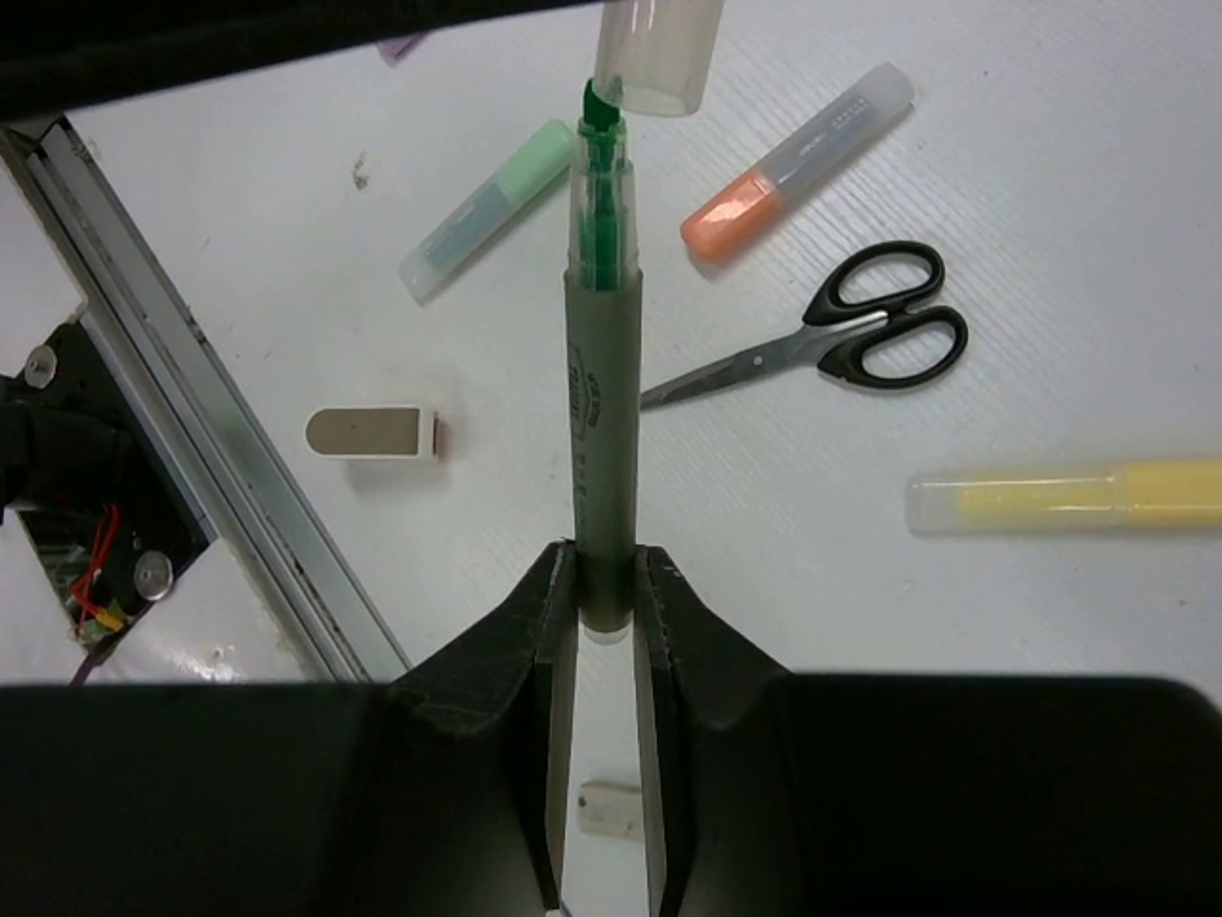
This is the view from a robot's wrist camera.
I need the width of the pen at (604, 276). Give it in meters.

0.011 m

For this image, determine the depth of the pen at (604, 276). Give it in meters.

0.101 m

